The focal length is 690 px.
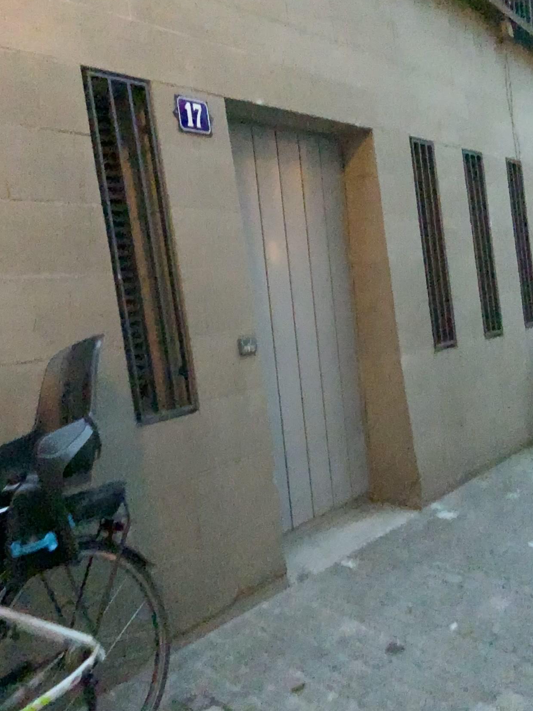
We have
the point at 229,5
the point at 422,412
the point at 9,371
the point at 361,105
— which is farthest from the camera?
the point at 422,412

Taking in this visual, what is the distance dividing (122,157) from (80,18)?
1.77 feet

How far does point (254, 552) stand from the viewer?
320 cm

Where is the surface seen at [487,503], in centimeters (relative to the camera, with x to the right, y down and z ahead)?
(139, 93, 434)

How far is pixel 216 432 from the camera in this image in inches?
121

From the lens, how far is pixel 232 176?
131 inches

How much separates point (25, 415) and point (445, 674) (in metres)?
1.75

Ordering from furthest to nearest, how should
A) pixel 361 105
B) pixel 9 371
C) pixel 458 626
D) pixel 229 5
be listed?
1. pixel 361 105
2. pixel 229 5
3. pixel 458 626
4. pixel 9 371

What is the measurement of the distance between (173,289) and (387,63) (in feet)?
8.24

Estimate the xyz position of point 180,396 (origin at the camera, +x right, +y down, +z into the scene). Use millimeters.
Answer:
(-375, 179, 2985)

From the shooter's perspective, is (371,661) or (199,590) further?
(199,590)

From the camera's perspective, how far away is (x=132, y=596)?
7.49 feet

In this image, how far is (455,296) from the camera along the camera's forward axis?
497 cm

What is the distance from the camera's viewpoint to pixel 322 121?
396cm

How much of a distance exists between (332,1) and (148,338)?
244cm

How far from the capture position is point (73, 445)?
2.02m

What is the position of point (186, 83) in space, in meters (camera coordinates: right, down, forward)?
(-0.36, -1.22, 3.09)

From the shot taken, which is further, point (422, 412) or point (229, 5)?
point (422, 412)

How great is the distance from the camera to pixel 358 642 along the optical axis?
8.96 ft

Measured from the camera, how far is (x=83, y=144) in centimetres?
262

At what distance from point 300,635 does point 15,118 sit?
2271 millimetres

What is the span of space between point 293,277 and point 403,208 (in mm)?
1001
